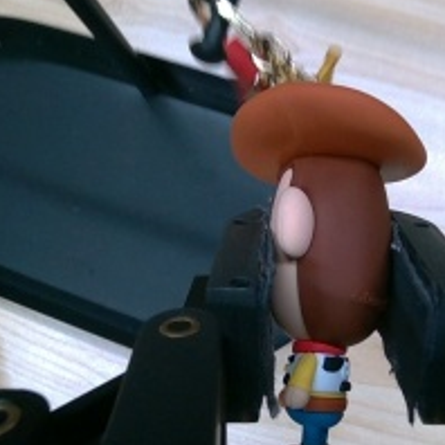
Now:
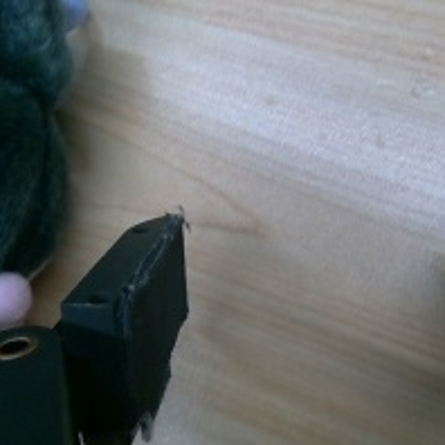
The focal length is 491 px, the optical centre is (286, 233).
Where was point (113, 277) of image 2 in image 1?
on the gripper
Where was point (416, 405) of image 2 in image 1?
out of view
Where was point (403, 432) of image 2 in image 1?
out of view
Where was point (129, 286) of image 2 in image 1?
on the gripper
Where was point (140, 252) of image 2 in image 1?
on the gripper
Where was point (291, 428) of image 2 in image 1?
out of view
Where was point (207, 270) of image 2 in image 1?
out of view
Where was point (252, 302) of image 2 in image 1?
out of view
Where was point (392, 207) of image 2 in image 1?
out of view
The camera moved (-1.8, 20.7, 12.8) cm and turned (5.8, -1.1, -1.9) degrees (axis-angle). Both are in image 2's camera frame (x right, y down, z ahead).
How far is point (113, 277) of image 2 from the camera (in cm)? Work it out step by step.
Same point in image 1: it moves with the camera, so can't triangulate
Estimated depth ≈ 7.2 cm
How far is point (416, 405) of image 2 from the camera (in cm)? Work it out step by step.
Same point in image 1: out of view, so can't triangulate
Estimated depth ≈ 10.4 cm
